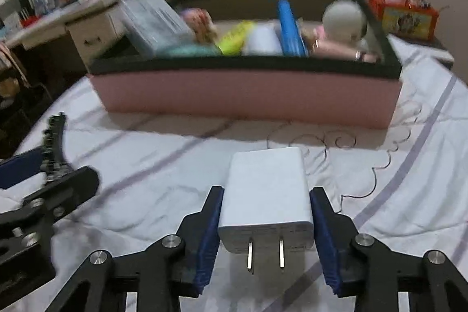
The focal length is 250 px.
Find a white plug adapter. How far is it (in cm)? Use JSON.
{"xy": [267, 205], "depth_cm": 10.0}
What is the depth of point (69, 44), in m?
1.590
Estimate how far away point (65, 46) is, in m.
1.610
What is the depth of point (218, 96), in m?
0.195
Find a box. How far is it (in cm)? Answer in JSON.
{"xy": [416, 23], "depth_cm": 93.9}
